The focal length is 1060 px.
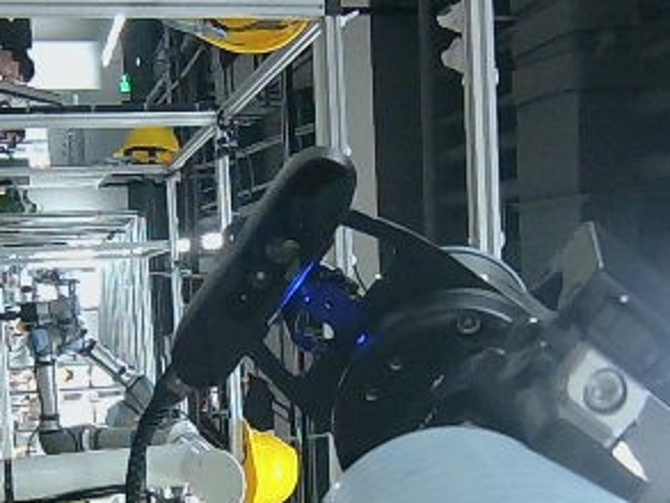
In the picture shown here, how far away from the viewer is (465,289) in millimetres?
309

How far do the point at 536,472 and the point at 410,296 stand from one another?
0.117 meters

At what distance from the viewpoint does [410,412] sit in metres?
0.297

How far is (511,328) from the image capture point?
27.9 cm

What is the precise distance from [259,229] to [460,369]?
8.6cm

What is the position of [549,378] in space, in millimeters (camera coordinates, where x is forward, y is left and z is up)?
(252, -50, -30)

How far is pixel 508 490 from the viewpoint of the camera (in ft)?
0.618

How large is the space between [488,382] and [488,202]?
1.077m

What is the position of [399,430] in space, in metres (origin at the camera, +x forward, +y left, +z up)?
(0.299, -0.018, -0.051)

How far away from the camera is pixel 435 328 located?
0.294m

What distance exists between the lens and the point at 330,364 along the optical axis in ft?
1.040

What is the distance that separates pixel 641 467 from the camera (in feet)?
1.388

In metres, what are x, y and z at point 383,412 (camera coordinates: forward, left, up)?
(0.301, -0.014, -0.046)

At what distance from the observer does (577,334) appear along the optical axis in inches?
9.64

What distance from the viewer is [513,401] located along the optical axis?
0.867 feet
